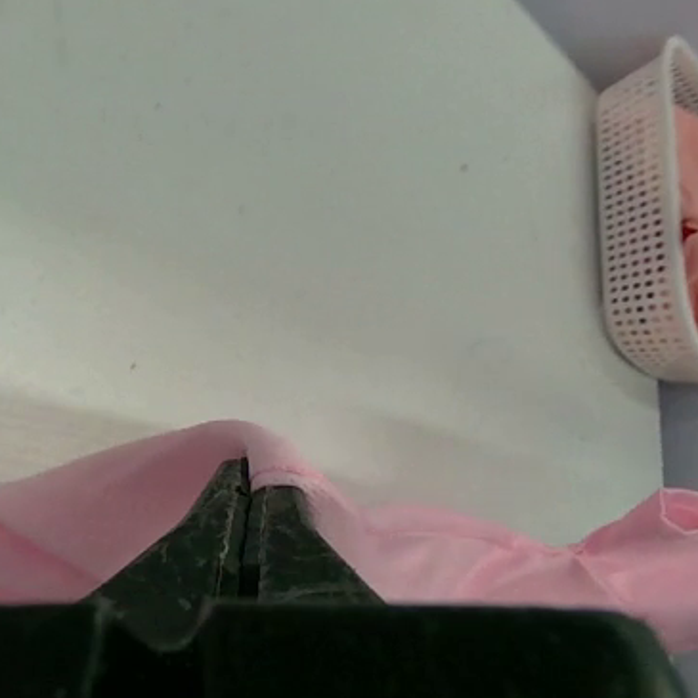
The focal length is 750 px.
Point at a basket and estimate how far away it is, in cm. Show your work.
Location: (651, 322)
Endpoints: (654, 60), (685, 382)
Span in pixels = √((685 - 654)² + (382 - 60)²) = 323 px
Real span ≈ 32.0 cm
Depth = focal length · real span / span in pixels = 750 · 32.0 / 323 = 74.3 cm
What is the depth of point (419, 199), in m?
0.52
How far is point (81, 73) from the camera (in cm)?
34.0
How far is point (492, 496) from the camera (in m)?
0.54
